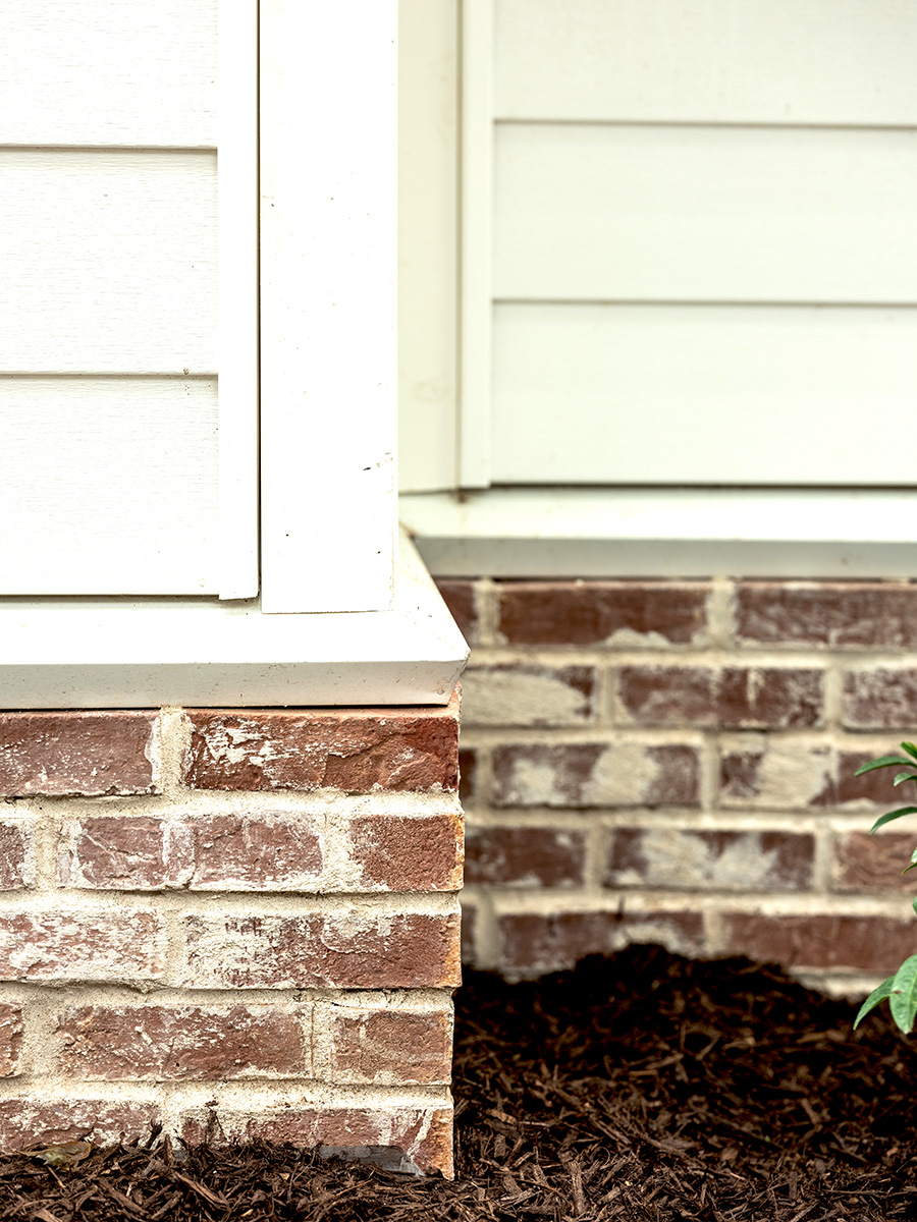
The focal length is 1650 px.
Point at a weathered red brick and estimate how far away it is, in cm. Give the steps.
Position in the image: (323, 951)
Opposite edges: (189, 953), (457, 948)
Span in the image = sqrt((457 - 189)^2 + (953 - 948)^2) = 268 px
True span ≈ 19.6 cm
Depth = focal length * true span / span in the image = 1650 * 19.6 / 268 = 120.7 cm
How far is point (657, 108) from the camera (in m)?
1.560
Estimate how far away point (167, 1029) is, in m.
1.205
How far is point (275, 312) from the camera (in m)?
1.164
